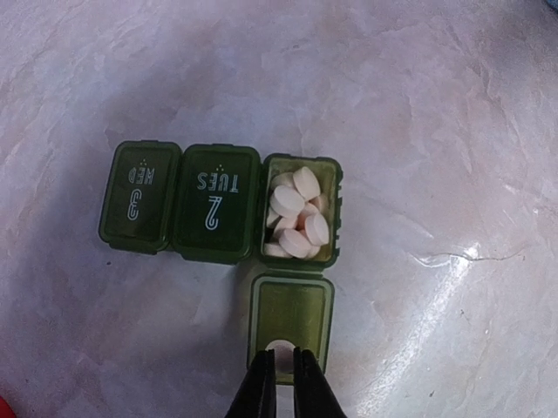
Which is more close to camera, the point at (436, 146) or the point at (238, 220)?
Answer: That would be the point at (238, 220).
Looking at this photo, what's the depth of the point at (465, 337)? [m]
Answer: 0.114 meters.
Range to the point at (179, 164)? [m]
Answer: Close to 0.107 meters.
